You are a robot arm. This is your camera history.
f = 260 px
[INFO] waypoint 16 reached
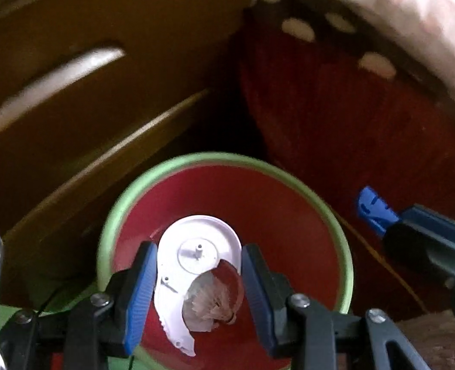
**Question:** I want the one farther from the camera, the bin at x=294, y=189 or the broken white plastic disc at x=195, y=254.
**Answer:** the bin

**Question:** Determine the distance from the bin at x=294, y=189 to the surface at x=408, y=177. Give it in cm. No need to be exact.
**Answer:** 13 cm

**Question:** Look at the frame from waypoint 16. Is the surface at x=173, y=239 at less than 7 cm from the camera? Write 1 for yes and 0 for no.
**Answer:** 0

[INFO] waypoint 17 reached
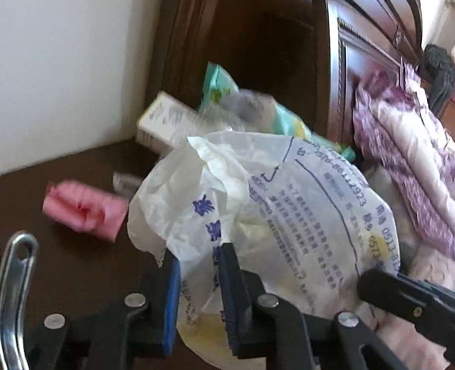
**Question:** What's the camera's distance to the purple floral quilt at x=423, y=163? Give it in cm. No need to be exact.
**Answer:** 41 cm

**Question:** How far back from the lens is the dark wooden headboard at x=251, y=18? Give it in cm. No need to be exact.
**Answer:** 31 cm

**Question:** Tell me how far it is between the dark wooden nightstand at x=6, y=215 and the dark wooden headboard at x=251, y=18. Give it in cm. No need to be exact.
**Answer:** 39 cm

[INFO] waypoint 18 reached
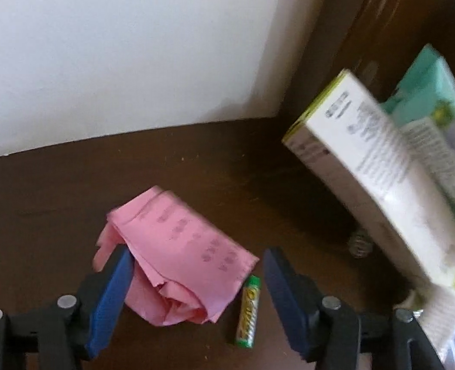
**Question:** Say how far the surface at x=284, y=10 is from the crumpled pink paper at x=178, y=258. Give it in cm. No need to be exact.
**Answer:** 17 cm

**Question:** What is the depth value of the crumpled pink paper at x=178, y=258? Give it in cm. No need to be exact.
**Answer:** 12 cm

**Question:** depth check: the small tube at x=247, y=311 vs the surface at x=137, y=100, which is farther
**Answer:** the surface at x=137, y=100

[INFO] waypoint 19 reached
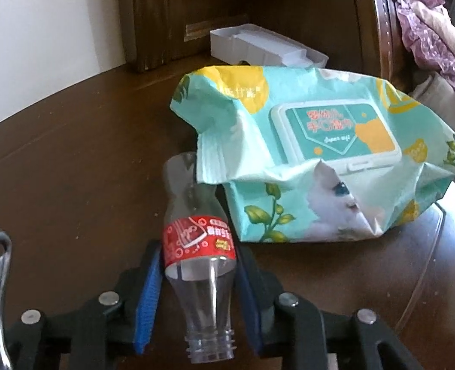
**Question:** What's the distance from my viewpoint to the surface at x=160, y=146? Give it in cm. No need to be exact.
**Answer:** 17 cm

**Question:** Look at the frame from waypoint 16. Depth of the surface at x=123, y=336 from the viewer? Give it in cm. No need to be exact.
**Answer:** 6 cm

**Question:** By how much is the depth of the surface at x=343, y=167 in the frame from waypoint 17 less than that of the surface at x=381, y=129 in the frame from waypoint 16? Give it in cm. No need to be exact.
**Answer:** 8 cm

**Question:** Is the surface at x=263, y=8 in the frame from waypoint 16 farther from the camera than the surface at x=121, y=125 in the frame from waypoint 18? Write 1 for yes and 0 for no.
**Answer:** 1

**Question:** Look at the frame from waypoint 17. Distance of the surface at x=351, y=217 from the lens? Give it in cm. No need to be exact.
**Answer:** 13 cm

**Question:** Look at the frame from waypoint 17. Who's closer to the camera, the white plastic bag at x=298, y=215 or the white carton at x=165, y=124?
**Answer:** the white plastic bag

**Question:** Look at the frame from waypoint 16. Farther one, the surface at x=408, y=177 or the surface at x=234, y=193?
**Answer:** the surface at x=234, y=193

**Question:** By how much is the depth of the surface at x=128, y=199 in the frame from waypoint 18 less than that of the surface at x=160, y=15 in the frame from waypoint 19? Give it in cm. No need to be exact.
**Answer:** 4 cm

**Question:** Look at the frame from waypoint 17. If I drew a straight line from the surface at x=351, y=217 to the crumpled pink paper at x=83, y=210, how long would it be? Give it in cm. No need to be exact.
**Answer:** 20 cm

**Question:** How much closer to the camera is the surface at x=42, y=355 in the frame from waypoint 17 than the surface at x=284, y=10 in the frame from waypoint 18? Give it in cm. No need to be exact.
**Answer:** 10 cm

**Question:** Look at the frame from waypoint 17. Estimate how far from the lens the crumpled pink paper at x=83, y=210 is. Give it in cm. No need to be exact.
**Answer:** 20 cm

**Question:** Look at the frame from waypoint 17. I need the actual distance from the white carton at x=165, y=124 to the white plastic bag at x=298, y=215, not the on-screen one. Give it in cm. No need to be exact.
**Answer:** 19 cm

